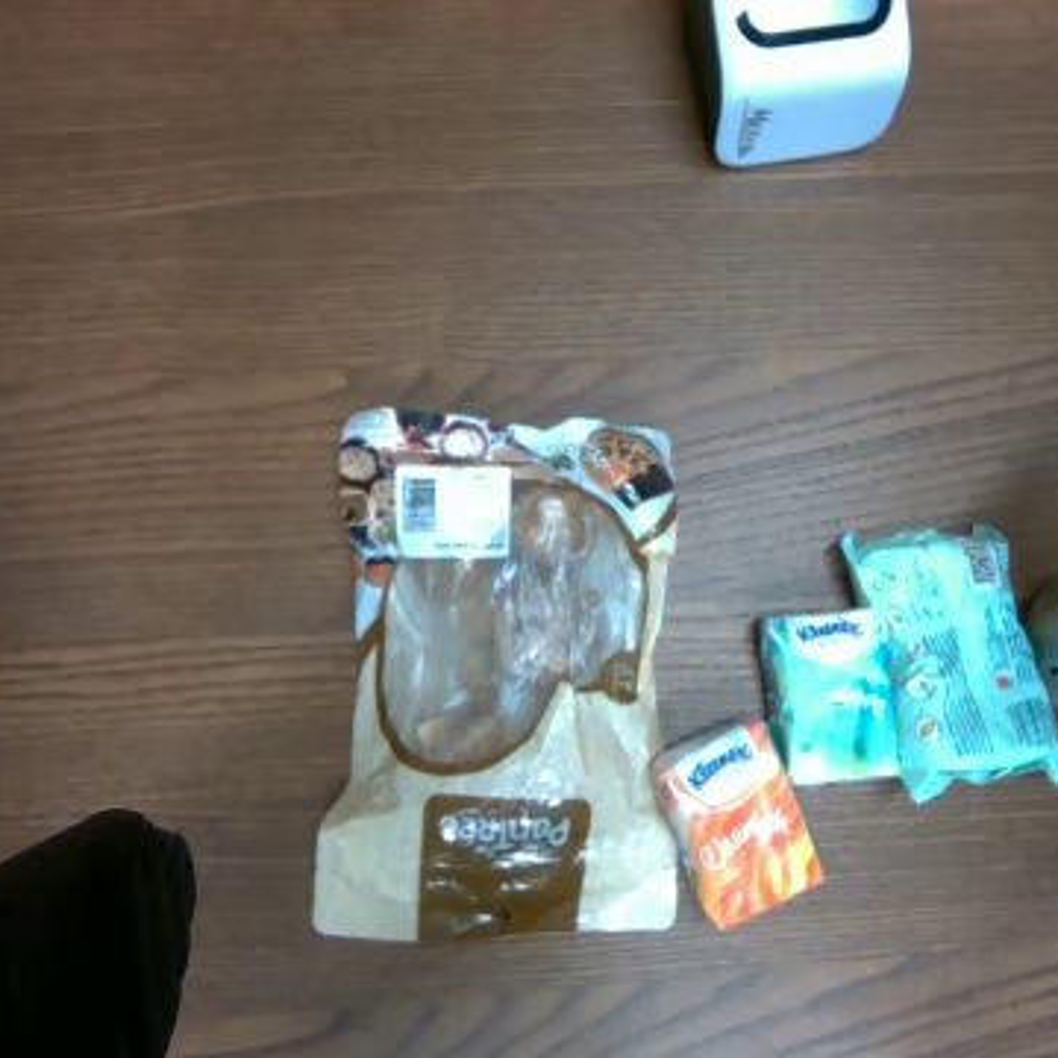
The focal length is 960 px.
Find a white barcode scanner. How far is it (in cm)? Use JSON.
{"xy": [797, 60], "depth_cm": 41.9}
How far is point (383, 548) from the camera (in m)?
0.413
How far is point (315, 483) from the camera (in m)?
0.440
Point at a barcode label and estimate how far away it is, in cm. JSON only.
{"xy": [451, 498], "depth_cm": 41.0}
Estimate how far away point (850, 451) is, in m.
0.462
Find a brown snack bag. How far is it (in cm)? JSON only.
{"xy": [492, 833], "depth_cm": 39.7}
